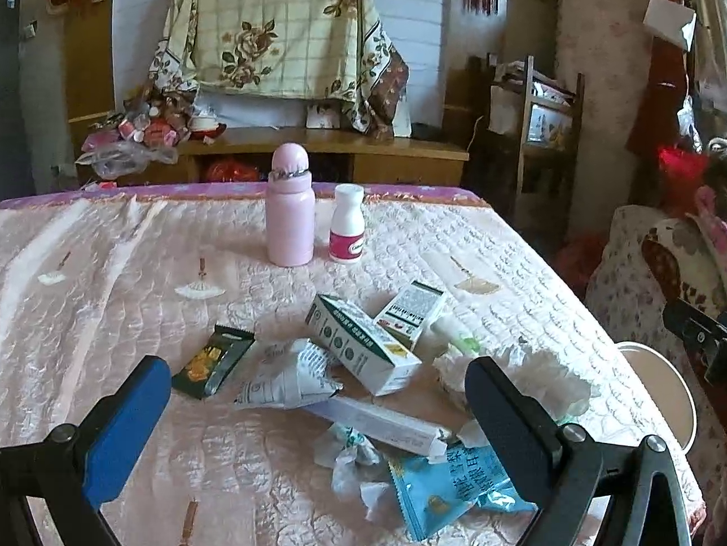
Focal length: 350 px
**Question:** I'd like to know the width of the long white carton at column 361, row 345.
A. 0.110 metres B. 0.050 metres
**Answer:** B. 0.050 metres

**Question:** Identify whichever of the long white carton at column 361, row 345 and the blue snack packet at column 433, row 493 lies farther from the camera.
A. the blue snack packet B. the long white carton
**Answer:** B. the long white carton

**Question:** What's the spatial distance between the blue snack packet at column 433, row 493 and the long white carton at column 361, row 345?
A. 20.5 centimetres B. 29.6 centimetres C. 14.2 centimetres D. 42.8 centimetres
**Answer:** C. 14.2 centimetres

